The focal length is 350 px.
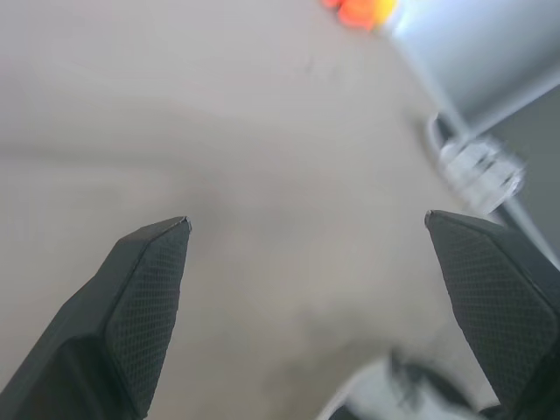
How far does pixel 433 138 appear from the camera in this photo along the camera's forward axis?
0.479 meters

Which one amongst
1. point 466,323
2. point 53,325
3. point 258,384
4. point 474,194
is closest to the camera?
point 53,325

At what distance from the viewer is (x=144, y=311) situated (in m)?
0.069

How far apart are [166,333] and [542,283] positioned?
80 millimetres

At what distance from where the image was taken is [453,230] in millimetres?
89

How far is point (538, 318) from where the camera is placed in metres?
0.060

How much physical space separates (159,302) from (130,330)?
0.013 metres

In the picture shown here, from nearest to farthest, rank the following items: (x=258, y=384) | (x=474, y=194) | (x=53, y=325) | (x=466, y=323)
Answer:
(x=53, y=325), (x=466, y=323), (x=258, y=384), (x=474, y=194)

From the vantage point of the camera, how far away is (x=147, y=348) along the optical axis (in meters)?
0.070

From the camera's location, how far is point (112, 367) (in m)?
0.059

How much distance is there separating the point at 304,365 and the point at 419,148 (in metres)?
0.425

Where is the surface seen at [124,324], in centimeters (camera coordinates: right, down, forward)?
(-2.9, 2.1, 6.2)

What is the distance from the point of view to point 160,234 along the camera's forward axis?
82mm

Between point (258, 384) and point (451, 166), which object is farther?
point (451, 166)

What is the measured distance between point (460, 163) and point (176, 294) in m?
0.468

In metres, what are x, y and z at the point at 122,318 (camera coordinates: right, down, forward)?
(-0.029, 0.020, 0.061)

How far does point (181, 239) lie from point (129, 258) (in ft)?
0.083

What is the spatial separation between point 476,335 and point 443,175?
1.458 feet

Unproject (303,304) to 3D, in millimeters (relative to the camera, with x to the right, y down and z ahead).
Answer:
(13, 57, 200)

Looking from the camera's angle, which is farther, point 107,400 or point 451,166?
point 451,166

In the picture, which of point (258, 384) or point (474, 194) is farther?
point (474, 194)

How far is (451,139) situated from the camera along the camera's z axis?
489 millimetres

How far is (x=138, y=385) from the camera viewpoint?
6.6 cm
